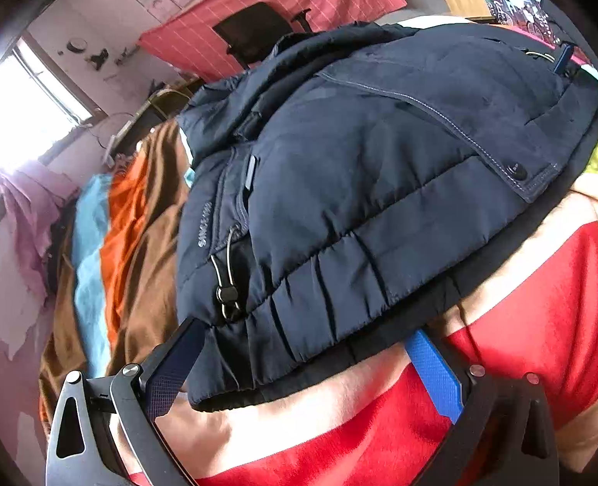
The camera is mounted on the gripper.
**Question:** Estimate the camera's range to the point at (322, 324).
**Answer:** 8.8 cm.

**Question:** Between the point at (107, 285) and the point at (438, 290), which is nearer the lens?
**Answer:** The point at (438, 290).

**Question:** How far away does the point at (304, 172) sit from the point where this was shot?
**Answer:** 10.7 cm.

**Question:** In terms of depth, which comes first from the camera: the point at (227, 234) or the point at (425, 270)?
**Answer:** The point at (425, 270).

